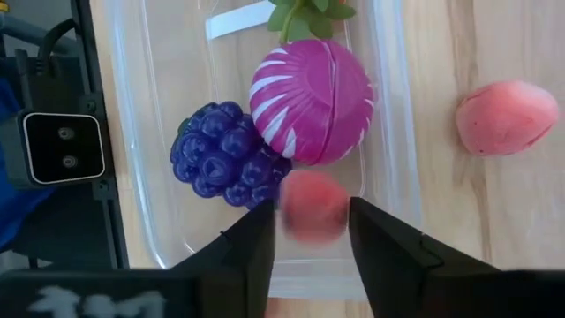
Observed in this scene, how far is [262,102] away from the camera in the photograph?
10.9cm

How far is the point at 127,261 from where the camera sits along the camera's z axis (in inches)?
8.43

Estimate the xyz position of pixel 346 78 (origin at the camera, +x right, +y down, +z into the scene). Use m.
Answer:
(0.023, -0.030, 0.104)

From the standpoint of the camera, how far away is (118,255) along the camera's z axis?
216mm

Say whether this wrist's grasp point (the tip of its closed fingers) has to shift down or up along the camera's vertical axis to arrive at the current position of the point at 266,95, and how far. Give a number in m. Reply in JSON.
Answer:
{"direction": "up", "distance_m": 0.043}

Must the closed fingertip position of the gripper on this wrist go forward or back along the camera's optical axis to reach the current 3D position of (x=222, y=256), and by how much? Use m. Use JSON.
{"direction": "back", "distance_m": 0.047}

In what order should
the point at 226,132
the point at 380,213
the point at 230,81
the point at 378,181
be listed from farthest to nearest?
the point at 230,81
the point at 378,181
the point at 226,132
the point at 380,213

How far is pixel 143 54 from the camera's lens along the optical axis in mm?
190

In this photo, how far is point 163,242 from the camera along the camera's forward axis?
0.20m

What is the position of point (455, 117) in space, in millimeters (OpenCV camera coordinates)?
(80, -20, 132)

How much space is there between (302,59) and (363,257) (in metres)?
0.07

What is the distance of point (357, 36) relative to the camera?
0.473 ft

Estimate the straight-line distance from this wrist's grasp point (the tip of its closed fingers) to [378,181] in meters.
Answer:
0.06

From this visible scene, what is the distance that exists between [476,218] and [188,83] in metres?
0.18

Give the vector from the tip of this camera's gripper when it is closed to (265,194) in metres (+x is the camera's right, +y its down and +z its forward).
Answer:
(-0.019, -0.003, 0.018)

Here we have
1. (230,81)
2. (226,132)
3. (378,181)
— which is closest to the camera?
(226,132)

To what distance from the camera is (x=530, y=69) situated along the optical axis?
122 mm

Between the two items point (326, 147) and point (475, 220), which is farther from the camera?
point (475, 220)

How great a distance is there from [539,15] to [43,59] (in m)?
0.27

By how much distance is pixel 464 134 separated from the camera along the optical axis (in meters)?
0.12

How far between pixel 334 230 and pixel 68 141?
17.6 centimetres

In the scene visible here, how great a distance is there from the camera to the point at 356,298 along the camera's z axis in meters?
0.16

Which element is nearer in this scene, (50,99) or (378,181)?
(378,181)

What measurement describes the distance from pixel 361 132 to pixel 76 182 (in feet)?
0.59

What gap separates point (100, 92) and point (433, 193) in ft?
0.74

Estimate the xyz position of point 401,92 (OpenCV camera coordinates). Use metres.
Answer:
(0.057, -0.034, 0.140)

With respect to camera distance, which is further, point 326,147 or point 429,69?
point 429,69
